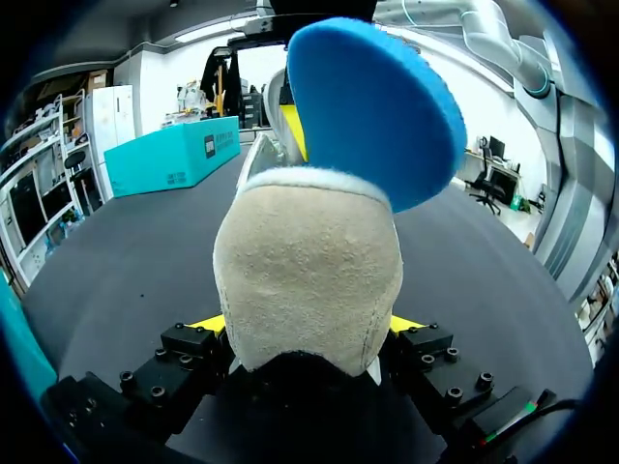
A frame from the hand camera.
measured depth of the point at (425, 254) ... 20 cm.
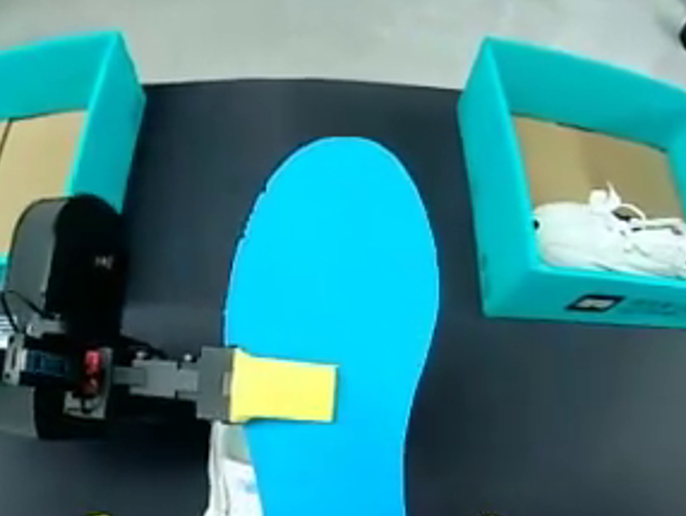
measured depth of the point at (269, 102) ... 64 cm.
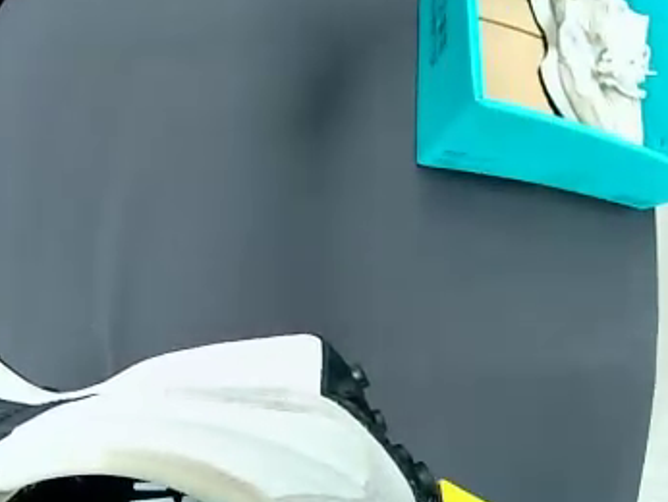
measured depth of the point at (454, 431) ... 35 cm.
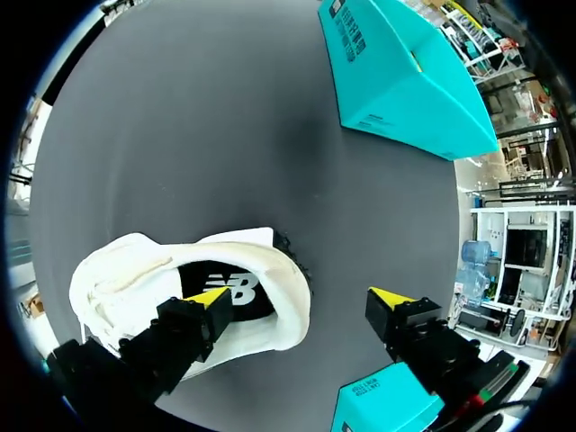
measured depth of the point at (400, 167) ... 26 cm.
